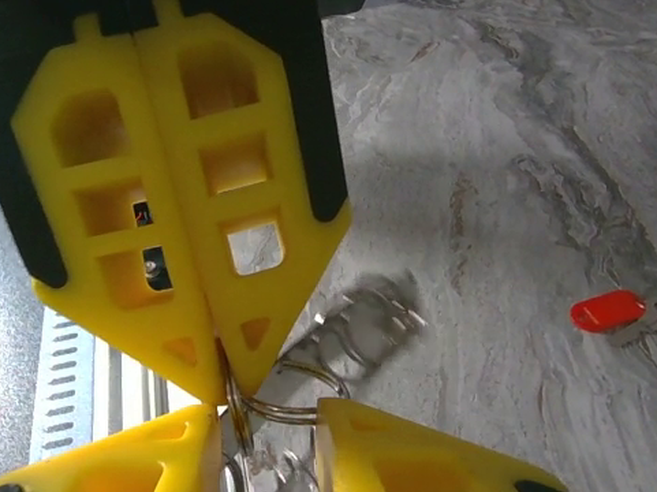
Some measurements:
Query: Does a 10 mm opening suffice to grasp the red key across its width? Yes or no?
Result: No
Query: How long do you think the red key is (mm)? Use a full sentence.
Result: The maximum extent of the red key is roughly 45 mm.
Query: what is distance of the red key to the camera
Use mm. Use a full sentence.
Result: The red key lies at roughly 343 mm from the camera.
